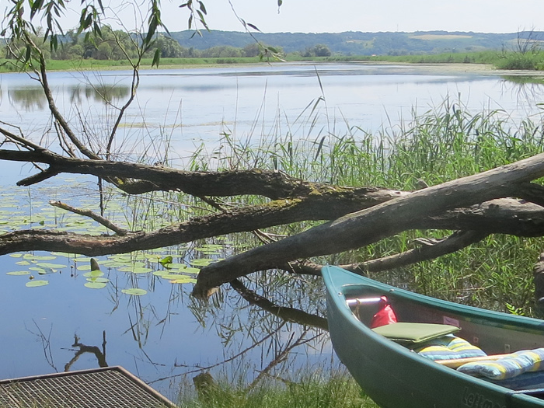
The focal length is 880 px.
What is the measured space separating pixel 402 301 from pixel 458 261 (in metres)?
3.65

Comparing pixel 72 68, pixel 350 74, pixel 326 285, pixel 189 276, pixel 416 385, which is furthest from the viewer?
pixel 350 74

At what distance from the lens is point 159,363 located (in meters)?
7.01

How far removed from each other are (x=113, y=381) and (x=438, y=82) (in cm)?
2536

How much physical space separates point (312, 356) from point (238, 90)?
22.2m

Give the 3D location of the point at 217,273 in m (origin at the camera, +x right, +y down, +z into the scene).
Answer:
(-0.34, 0.41, 5.35)

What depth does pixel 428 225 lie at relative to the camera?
5751 mm

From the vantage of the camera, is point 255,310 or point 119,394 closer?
point 119,394

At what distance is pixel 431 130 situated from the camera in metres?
10.4

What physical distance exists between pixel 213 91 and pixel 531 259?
897 inches

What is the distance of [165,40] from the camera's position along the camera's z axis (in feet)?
13.8

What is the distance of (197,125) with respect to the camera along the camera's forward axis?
1772 centimetres

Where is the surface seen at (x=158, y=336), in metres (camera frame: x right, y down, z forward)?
(-0.98, 1.12, 7.61)

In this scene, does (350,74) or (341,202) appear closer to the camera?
(341,202)

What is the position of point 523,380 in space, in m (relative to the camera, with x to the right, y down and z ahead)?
(0.91, 0.65, 3.64)

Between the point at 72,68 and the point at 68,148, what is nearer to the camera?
the point at 68,148

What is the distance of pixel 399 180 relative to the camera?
961cm

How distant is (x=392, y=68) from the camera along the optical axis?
54.7 meters

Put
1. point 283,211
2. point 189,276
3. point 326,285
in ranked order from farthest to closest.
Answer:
point 189,276 → point 283,211 → point 326,285

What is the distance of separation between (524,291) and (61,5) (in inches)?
201

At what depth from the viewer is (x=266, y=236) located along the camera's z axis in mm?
6742

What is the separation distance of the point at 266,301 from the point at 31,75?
2.61 meters

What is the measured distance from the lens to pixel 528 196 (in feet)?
19.0
